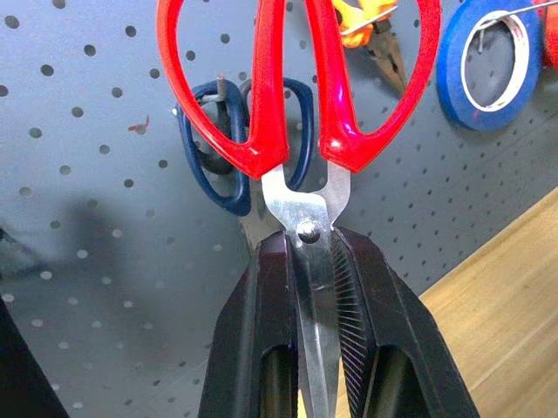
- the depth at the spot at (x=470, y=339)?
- 31.0 centimetres
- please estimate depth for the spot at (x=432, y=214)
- 35.0 centimetres
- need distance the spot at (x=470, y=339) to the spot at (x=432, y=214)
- 12.2 centimetres
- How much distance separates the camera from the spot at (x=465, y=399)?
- 5.6 centimetres
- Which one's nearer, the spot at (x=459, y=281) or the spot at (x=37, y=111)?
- the spot at (x=37, y=111)
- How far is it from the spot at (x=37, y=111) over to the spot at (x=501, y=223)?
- 45.8 centimetres
